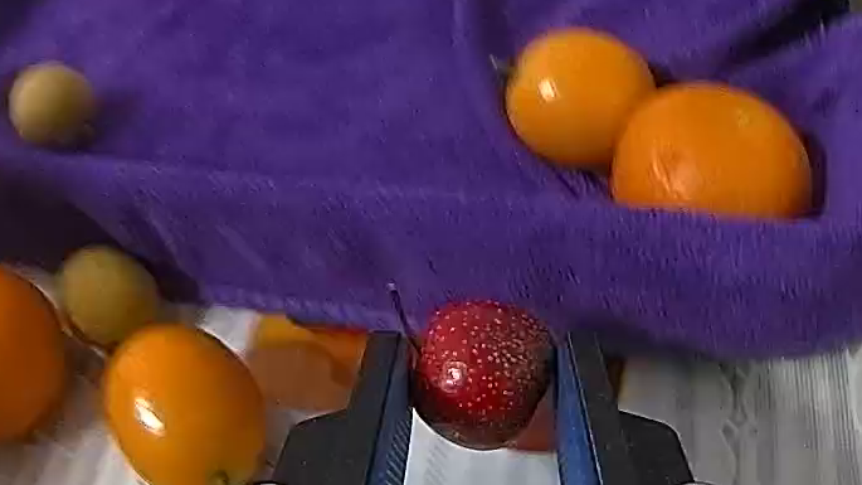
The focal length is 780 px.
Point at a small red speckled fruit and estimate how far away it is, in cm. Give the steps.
Position in the image: (483, 373)
Edges: (472, 448), (487, 303)
Size in pixels = sqrt((487 - 472)**2 + (448 - 303)**2) = 146 px
Real size ~ 2.2 cm
Depth = focal length * real size / size in pixels = 780 * 2.2 / 146 = 11.8 cm
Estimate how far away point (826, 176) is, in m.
0.14
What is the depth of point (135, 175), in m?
0.16
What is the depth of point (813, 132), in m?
0.15
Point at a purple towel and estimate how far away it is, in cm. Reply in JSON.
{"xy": [418, 8], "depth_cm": 23.8}
